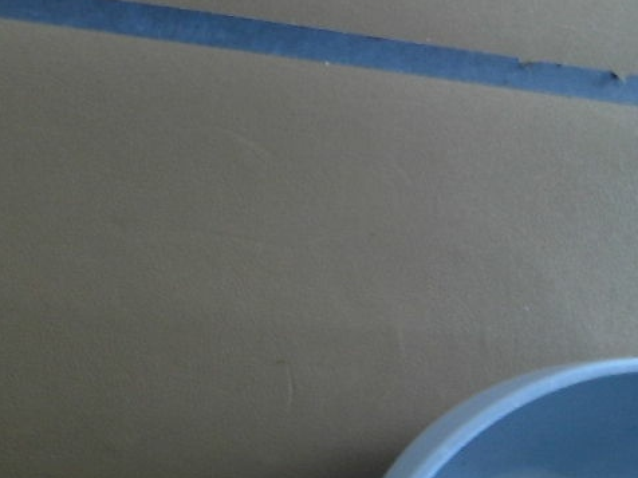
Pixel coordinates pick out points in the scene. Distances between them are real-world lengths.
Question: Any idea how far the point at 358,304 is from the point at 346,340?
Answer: ~11 mm

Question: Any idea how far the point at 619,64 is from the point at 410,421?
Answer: ~129 mm

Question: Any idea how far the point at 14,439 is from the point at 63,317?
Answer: ~35 mm

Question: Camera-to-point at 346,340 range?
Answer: ~181 mm

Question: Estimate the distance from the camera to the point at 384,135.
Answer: ~186 mm

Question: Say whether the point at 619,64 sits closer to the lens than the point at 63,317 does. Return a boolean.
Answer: false

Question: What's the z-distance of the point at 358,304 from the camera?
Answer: ~183 mm

